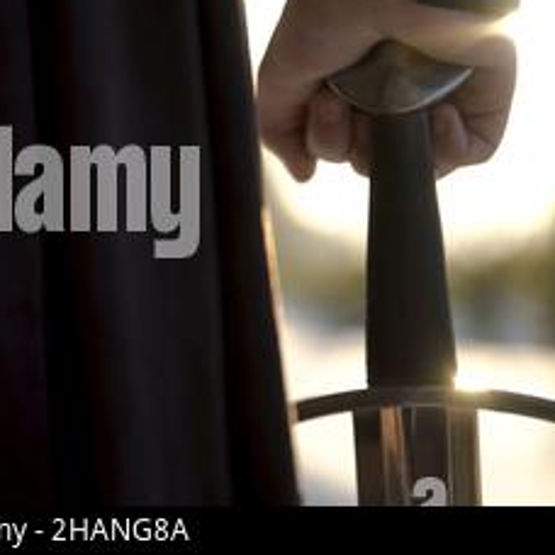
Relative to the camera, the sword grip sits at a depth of 78.8 cm.
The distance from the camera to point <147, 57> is 67.6 cm.
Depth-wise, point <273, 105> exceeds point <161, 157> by 16.4 cm.
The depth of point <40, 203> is 66.4 cm.
